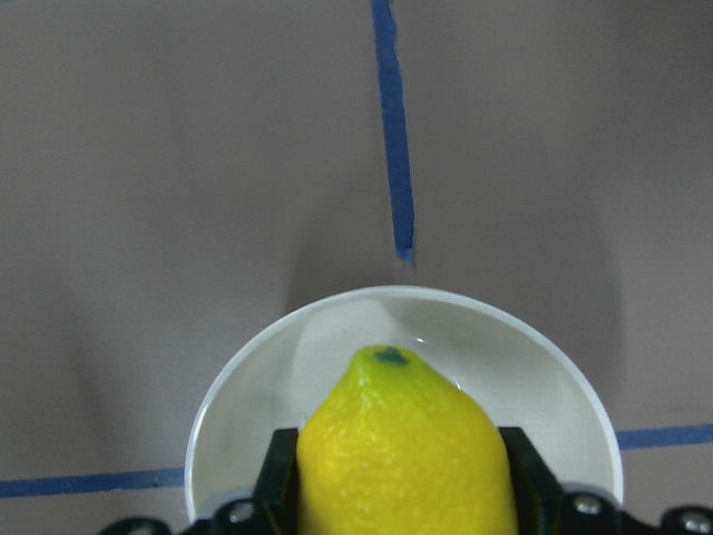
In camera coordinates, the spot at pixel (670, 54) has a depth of 8.4 inches.
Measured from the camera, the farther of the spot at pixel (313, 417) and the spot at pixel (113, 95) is the spot at pixel (113, 95).
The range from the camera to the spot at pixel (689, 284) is 9.1 inches.
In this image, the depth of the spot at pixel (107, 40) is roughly 8.9 inches.
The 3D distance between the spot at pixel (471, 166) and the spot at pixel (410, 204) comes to 1.2 inches.
